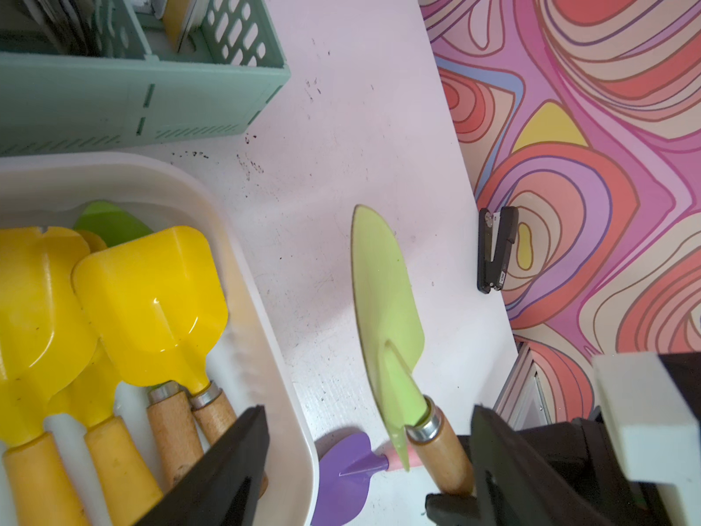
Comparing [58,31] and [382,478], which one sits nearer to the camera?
[58,31]

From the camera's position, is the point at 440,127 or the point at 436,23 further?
the point at 436,23

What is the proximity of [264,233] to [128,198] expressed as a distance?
0.330ft

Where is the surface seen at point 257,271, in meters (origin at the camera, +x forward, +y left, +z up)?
(0.264, 0.081, -0.006)

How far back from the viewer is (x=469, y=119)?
1.883 feet

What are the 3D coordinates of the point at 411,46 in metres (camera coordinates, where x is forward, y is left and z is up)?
(0.472, -0.101, 0.332)

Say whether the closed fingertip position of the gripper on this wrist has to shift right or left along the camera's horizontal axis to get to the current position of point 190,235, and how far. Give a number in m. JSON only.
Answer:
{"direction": "left", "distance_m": 0.106}

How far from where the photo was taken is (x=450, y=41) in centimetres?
55.0

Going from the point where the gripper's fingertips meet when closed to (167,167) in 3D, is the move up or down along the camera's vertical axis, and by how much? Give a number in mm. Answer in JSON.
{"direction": "up", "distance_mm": 100}

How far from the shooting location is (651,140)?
1.320 ft

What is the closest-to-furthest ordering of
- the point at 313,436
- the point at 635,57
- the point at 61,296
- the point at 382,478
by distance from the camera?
the point at 61,296 → the point at 313,436 → the point at 382,478 → the point at 635,57

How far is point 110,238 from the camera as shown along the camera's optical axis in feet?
0.616

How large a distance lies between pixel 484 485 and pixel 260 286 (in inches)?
8.54

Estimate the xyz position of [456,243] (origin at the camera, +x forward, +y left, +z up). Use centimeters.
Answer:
(49.2, -18.2, 3.1)

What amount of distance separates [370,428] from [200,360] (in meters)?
0.202

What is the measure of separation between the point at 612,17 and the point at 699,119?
0.178 m

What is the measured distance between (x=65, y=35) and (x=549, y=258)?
0.678m

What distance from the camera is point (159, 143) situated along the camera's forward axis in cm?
22.5

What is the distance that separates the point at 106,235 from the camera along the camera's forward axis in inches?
7.35

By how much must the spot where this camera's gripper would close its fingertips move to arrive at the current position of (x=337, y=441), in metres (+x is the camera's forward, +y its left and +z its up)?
(0.201, 0.018, -0.118)

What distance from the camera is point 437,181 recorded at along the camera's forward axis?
476 millimetres

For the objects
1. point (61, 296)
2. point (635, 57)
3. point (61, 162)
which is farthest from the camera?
point (635, 57)

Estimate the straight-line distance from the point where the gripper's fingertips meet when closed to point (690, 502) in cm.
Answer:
11.7

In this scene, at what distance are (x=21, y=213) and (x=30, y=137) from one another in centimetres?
3.8

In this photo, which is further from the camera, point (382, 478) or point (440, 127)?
point (440, 127)

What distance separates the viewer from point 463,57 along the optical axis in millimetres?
543

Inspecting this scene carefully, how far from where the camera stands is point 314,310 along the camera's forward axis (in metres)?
0.297
